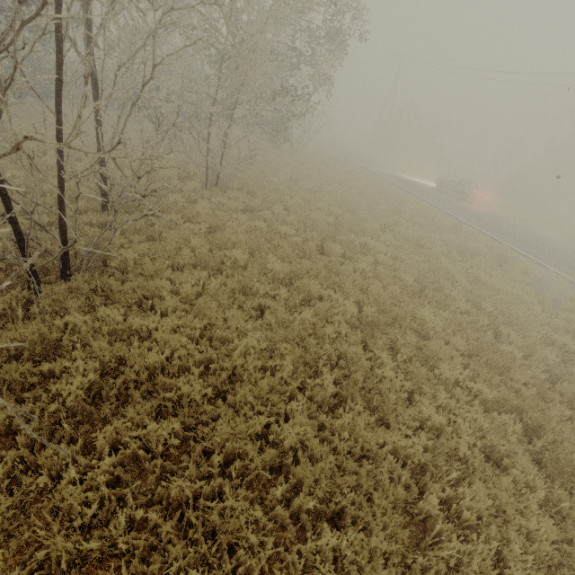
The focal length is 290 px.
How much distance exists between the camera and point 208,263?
24.0ft

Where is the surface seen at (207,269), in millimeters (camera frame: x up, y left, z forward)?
(439, 1993, 7207)

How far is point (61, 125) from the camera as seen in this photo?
4.83 meters

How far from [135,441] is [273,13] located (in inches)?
621

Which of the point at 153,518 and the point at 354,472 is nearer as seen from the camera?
the point at 153,518

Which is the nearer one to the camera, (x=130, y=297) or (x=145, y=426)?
(x=145, y=426)

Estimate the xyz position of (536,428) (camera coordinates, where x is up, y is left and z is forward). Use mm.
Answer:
(-2604, -4617, 5324)

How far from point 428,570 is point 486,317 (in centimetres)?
623

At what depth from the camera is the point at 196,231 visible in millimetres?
8492

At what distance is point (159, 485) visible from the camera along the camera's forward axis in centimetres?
332

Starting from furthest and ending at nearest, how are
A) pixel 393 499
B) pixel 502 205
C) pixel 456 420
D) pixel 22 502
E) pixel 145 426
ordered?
pixel 502 205 → pixel 456 420 → pixel 145 426 → pixel 393 499 → pixel 22 502

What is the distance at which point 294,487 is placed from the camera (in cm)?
393

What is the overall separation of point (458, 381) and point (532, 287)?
8009mm

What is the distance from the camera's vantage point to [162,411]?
4.32m

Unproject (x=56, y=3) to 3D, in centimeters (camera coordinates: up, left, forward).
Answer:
(424, 345, 429)

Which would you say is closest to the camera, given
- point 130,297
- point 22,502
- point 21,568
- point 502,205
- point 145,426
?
point 21,568

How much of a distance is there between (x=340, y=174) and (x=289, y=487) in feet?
65.0

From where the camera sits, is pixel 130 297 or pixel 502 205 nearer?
pixel 130 297

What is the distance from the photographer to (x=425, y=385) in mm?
5469

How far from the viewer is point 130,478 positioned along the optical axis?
11.0 feet

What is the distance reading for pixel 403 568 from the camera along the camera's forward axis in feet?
10.7

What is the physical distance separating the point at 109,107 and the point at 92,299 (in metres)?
24.8

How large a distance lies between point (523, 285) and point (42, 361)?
14.7 metres
